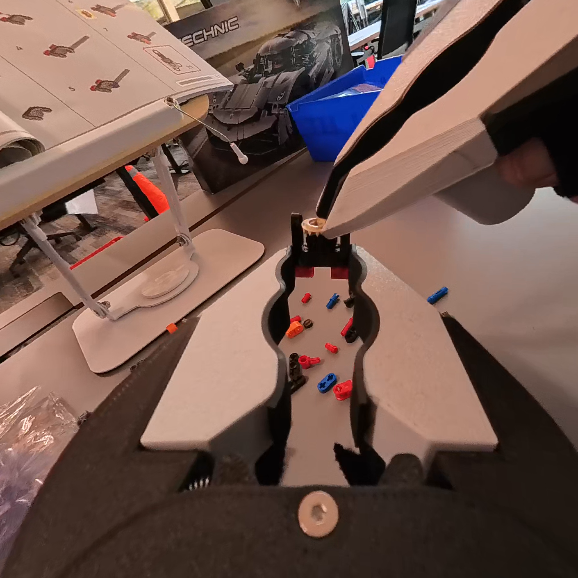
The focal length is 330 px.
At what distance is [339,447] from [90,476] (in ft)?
0.53

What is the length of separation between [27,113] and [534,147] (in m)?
0.38

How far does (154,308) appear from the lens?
40.4cm

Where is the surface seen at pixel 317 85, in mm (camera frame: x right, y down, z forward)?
(65, -411, 658)

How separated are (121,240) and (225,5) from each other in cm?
43.7

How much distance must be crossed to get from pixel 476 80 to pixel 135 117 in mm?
326

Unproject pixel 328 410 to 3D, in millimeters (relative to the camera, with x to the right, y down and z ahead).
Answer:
(29, 80, 218)

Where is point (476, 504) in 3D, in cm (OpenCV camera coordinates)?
(2.9, 3.3, 4.8)

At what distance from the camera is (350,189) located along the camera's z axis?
113 millimetres

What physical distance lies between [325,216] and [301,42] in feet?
2.11

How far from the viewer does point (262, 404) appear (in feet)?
0.23

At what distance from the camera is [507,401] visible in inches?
2.60

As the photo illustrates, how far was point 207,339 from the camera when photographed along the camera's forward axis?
0.293ft

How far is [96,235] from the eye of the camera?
143.37 inches

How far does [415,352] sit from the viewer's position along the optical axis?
3.13 inches

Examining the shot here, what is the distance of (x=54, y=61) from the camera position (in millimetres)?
342

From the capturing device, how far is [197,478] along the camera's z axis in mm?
64

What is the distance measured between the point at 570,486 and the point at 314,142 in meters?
0.59
